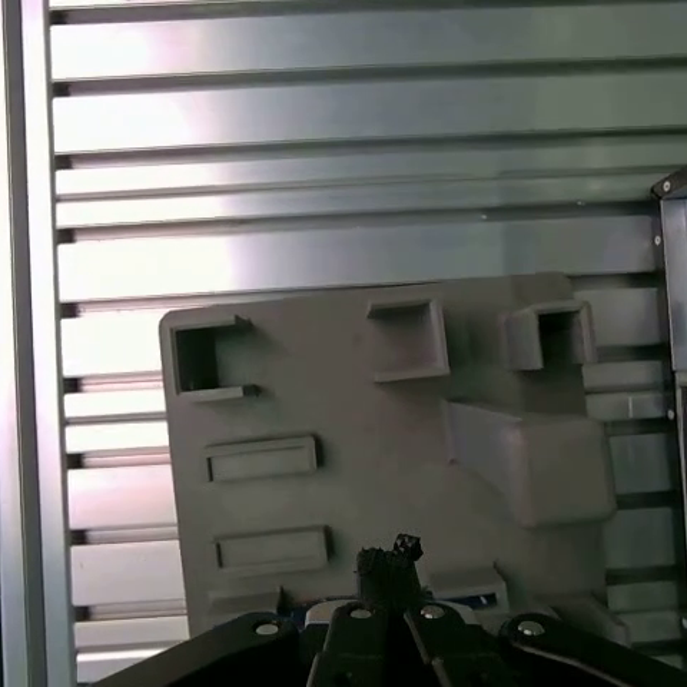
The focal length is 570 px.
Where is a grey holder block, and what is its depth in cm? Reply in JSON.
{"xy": [544, 325], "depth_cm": 28.0}
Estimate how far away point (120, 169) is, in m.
0.300
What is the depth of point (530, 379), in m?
0.295
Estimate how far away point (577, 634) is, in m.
0.107
